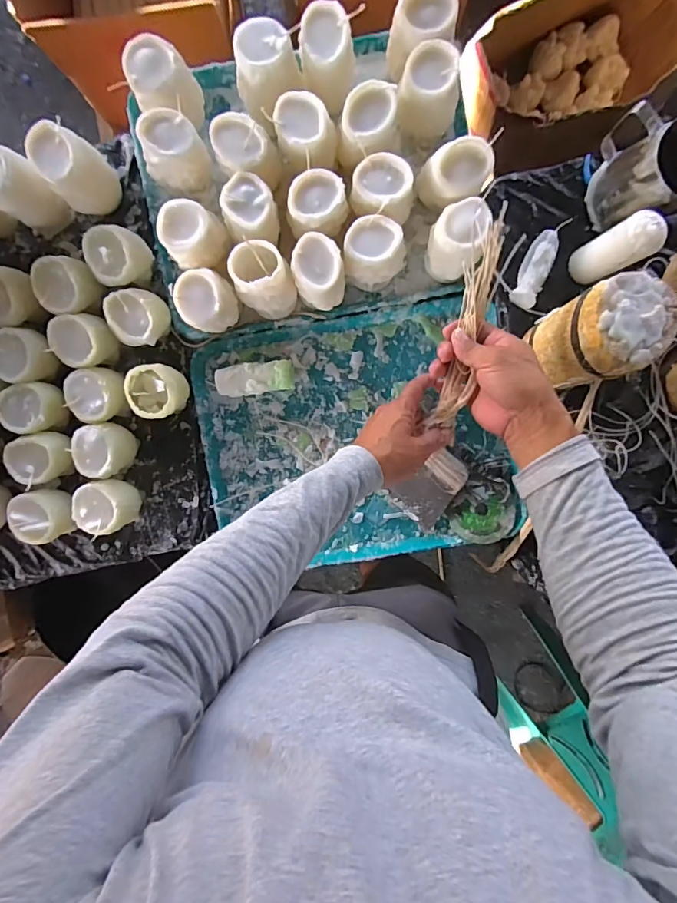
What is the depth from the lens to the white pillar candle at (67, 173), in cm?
55.4
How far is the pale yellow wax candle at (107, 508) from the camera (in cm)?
60.9
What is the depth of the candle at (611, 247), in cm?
51.5
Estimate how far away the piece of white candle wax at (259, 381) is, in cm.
61.4
